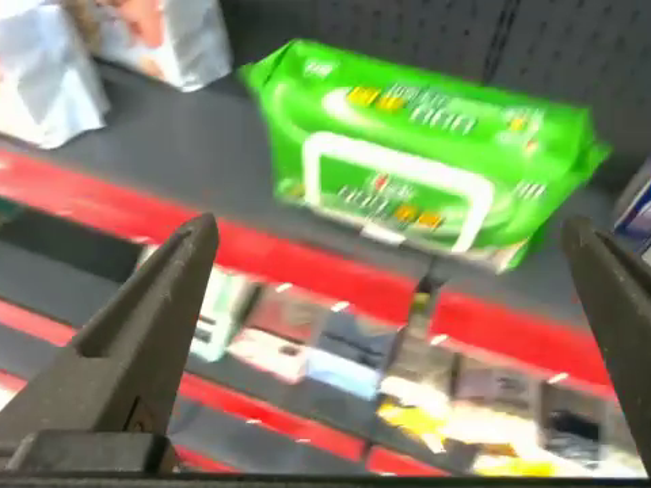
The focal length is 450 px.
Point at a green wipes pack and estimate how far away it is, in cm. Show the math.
Pixel: (422, 149)
Opposite edges: (266, 122), (567, 196)
Size in the image = sqrt((567 - 266)^2 + (196 - 122)^2) = 310 px
True size ≈ 18.4 cm
Depth = focal length * true size / size in the image = 450 * 18.4 / 310 = 26.7 cm
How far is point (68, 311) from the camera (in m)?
0.731
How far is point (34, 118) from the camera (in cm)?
35.1
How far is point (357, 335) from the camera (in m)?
0.687
